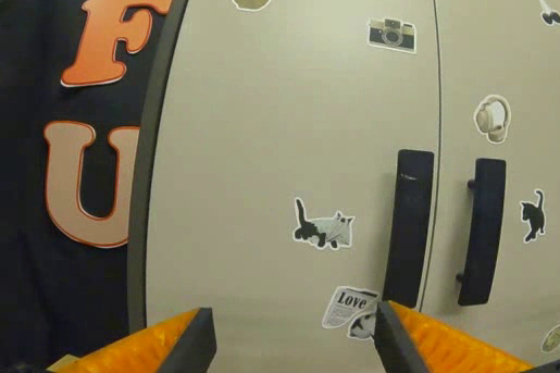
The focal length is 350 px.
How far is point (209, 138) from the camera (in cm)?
29.6
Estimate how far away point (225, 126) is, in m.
0.30
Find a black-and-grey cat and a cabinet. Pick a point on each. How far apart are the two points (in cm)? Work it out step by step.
Black-and-grey cat: at (324, 227), depth ≈ 28.8 cm
Cabinet: at (275, 190), depth ≈ 29.2 cm
Gap in the image plane ≈ 5.5 cm
Depth gap = 29.2 - 28.8 = 0.4 cm
Straight-line distance = sqrt(gap in the image plane^2 + depth gap^2) = sqrt(5.5^2 + 0.4^2) = 5.5 cm
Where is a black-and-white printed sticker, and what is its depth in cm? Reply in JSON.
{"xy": [349, 307], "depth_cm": 27.9}
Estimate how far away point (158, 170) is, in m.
0.29
